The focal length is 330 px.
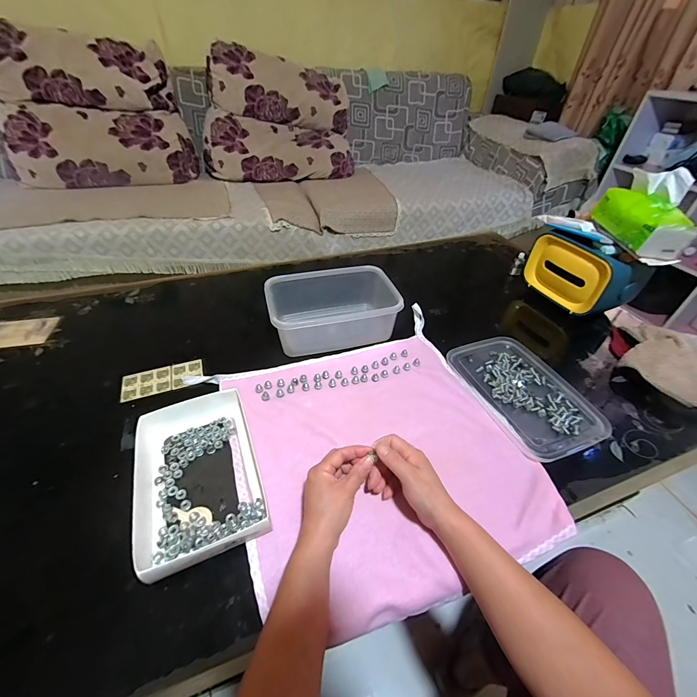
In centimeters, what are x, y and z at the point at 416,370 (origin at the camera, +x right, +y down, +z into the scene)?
(11.9, 3.9, 57.6)

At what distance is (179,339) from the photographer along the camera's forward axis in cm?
62.9

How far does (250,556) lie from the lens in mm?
362

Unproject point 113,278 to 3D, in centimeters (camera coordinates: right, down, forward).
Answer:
(-82.8, -24.8, 115.0)

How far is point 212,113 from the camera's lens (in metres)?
1.480

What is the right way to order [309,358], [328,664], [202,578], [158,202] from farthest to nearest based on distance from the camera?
[158,202], [328,664], [309,358], [202,578]

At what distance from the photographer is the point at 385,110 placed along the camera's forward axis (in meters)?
1.839

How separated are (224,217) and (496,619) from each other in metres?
1.265

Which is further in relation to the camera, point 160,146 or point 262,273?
point 160,146

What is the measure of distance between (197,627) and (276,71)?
1.858 metres

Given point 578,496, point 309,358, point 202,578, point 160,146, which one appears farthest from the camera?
point 160,146

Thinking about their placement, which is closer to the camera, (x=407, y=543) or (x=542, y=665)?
(x=542, y=665)

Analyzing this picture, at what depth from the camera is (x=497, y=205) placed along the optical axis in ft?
5.230

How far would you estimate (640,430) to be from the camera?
0.508 metres

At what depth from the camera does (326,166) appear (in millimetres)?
1541

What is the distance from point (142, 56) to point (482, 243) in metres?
1.445

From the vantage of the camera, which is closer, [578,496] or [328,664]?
[578,496]

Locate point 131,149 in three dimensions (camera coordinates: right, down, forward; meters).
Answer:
(-0.858, -0.786, 1.290)

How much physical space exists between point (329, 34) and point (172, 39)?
2.580 feet

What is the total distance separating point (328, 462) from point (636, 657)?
1.137 feet

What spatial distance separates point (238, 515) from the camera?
39.2 cm

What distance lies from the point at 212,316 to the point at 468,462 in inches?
21.63

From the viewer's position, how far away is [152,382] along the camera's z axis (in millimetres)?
547
